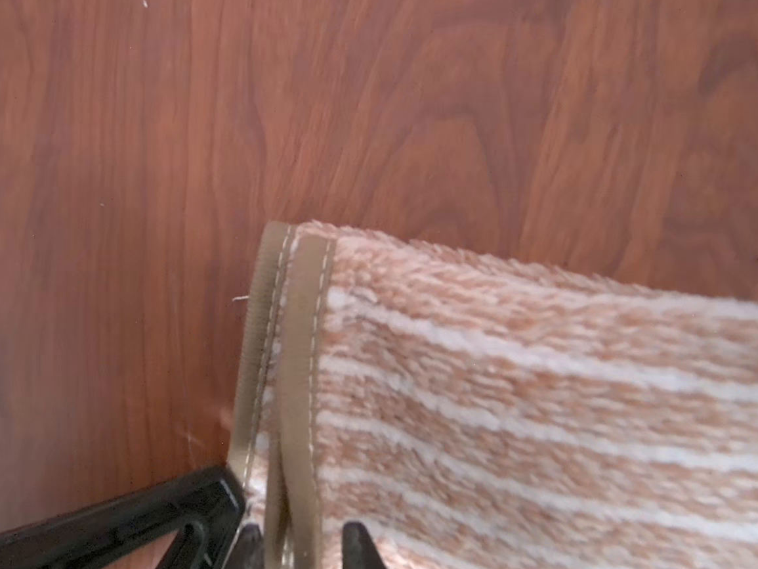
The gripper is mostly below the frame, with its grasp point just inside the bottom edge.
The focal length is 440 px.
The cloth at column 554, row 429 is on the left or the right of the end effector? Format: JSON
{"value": "right"}
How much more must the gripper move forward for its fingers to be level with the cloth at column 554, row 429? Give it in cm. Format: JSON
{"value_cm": 2.2}
